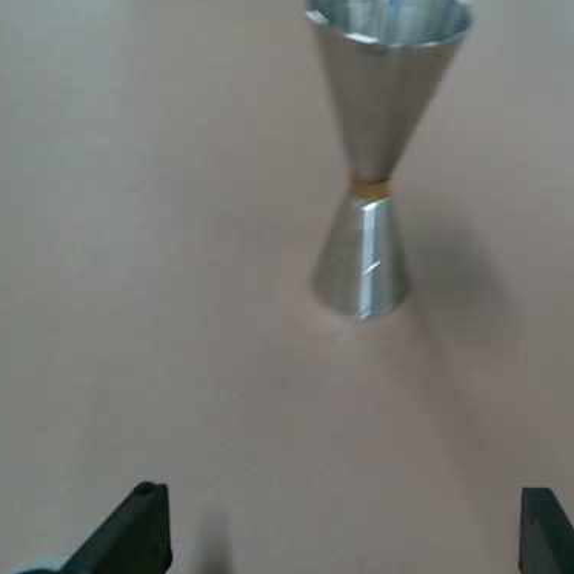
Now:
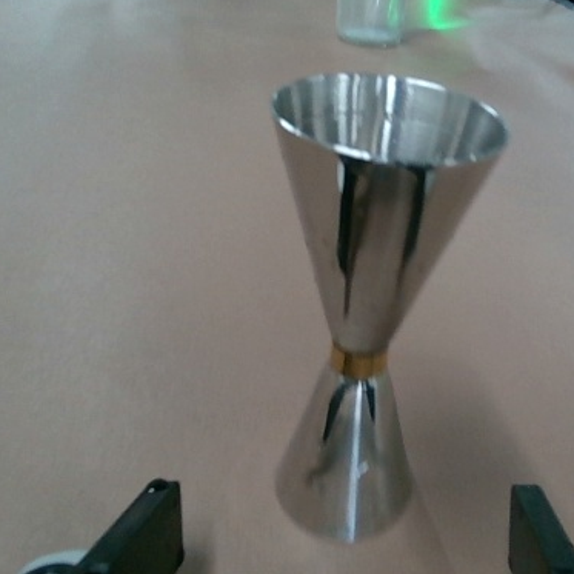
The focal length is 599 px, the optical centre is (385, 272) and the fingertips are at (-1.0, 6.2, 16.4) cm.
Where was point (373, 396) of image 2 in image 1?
[381, 213]
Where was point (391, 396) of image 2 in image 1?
[395, 213]
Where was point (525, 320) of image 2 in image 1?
[510, 166]
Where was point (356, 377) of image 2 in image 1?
[368, 199]
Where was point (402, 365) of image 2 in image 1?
[403, 190]
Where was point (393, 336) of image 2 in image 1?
[394, 169]
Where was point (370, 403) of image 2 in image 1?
[379, 218]
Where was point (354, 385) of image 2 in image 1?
[367, 205]
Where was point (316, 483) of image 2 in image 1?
[339, 279]
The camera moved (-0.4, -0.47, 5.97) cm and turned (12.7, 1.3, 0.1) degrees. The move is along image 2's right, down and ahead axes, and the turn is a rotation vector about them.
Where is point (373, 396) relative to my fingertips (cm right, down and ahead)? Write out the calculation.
Same point in image 1: (381, 213)
Lens distortion: small
Without the rotation = (381, 213) rotated by (-12.7, -1.3, -0.1) degrees = (367, 346)
Shift in y = 346 − 396 = -50 px
Pixels from centre = 346 − 272 = 74 px
Depth = (focal length × move down − pixels from centre × move ahead) ÷ shift = (599 × (-0.47) − 74 × 5.97) ÷ (-50) = (-281.53 − 441.78) ÷ (-50) = -723.31 ÷ (-50) = 14.5 cm
Right of the camera = (x − centre x) × depth ÷ focal length = (373 − 385) × 14.5 ÷ 599 = -0.3 cm
Down from the camera = (y − centre y) × depth ÷ focal length = (396 − 272) × 14.5 ÷ 599 = 3.0 cm
Offset = (right, down, depth) − fingertips = (-0.3, 3.0, 14.5) − (-1.0, 6.2, 16.4) = (0.7, -3.2, -1.9) cm
If I closed now, would that point be between the fingertips? no
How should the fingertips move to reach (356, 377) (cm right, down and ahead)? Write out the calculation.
Same point in image 1: (368, 199)
Lens distortion: small
Without the rotation = (368, 199) rotated by (-12.7, -1.3, -0.1) degrees = (354, 332)
Shift in y = 332 − 377 = -45 px
Pixels from centre = 332 − 272 = 60 px
Depth = (focal length × move down − pixels from centre × move ahead) ÷ shift = (599 × (-0.47) − 60 × 5.97) ÷ (-45) = (-281.53 − 358.2) ÷ (-45) = -639.73 ÷ (-45) = 14.2 cm
Right of the camera = (x − centre x) × depth ÷ focal length = (356 − 385) × 14.2 ÷ 599 = -0.7 cm
Down from the camera = (y − centre y) × depth ÷ focal length = (377 − 272) × 14.2 ÷ 599 = 2.5 cm
Offset = (right, down, depth) − fingertips = (-0.7, 2.5, 14.2) − (-1.0, 6.2, 16.4) = (0.3, -3.7, -2.2) cm
If I closed now, would that point be between the fingertips? no
